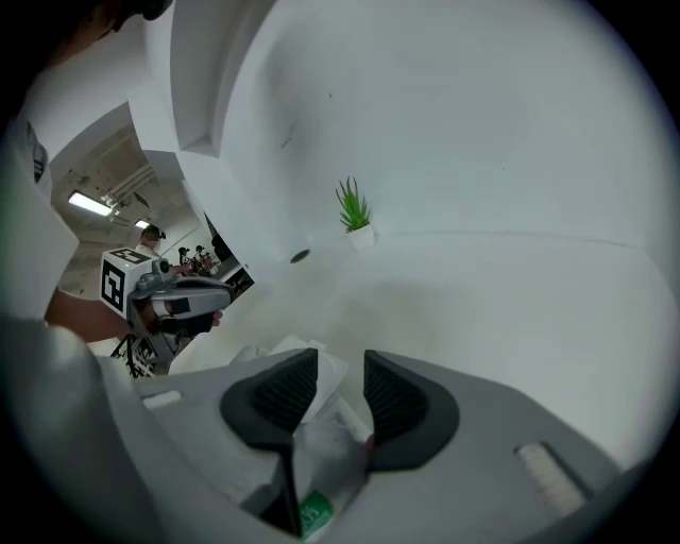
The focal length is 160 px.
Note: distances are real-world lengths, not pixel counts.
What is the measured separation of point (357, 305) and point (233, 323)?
309 mm

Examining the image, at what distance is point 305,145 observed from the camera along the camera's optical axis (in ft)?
0.97

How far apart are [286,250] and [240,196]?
40.2 centimetres

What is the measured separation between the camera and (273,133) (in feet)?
1.05

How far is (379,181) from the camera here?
0.848ft

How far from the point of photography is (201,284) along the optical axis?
18.0 cm

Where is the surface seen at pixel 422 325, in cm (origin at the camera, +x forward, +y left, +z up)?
(14.1, -7.9, -5.3)

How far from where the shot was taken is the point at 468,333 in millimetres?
112

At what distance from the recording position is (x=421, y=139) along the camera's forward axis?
0.563ft

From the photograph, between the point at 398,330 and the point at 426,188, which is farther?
the point at 426,188

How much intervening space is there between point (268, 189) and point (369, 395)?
643 mm

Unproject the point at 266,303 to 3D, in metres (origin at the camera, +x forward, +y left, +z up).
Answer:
(0.329, 0.163, -0.071)

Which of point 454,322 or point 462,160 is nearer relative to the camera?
point 454,322

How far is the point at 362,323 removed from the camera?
179mm

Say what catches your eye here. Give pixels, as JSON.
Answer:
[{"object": "lid", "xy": [332, 376]}]

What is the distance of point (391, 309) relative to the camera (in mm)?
175

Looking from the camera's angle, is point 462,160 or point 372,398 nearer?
point 372,398

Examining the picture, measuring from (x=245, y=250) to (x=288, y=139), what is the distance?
2.200 ft
